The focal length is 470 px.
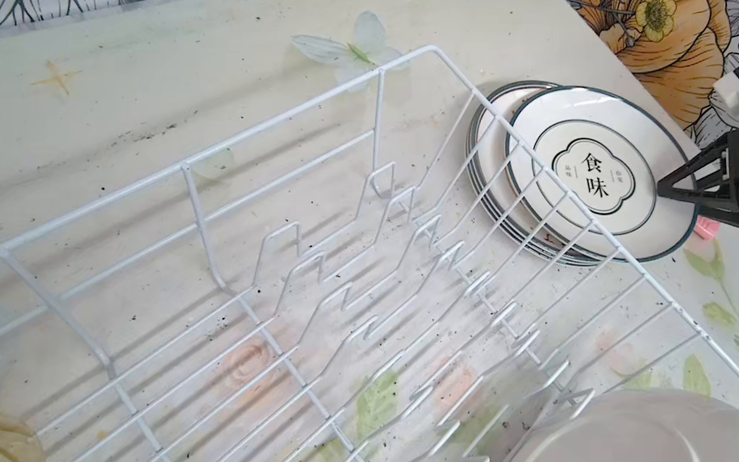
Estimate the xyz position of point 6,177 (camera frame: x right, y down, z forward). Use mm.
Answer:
(-247, -35, 391)

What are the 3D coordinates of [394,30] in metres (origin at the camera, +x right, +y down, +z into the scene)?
(0.033, -0.208, 0.534)

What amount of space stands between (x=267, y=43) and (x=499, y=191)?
26.2 cm

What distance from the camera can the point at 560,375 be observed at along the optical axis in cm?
38.2

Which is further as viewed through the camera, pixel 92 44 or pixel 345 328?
pixel 92 44

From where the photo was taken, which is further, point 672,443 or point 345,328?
point 345,328

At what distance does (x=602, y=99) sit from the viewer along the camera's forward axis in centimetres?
48.2

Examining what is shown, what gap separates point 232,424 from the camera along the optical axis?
336 millimetres

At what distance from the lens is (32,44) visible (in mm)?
445

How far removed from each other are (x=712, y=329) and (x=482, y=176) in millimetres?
279

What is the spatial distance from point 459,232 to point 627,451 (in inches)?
8.89

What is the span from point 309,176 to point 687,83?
1.742 feet

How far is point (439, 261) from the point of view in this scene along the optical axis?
40.9 centimetres

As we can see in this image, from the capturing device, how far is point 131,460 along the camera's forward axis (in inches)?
12.60

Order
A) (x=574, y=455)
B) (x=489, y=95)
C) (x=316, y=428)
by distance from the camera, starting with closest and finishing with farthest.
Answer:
1. (x=574, y=455)
2. (x=316, y=428)
3. (x=489, y=95)

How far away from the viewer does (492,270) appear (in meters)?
0.416

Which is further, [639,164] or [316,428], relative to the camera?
[639,164]

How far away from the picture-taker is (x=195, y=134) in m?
0.432

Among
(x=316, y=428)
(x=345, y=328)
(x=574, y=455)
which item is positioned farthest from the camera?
(x=345, y=328)

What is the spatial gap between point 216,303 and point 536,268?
0.881 feet

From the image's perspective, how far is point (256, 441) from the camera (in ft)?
1.090

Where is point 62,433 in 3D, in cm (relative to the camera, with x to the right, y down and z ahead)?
(-17.6, 11.3, 32.3)

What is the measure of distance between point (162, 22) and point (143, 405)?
31.9cm
